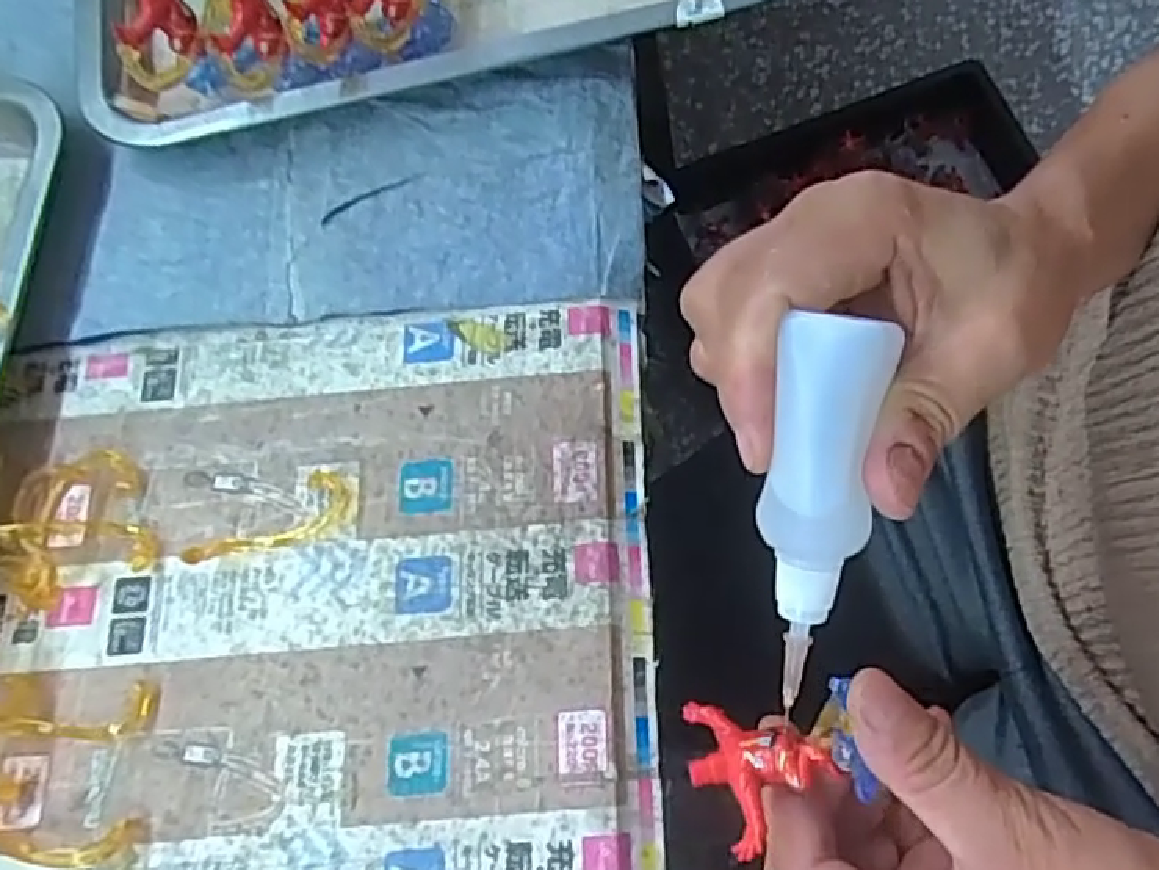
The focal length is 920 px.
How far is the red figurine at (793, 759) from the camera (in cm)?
26.2
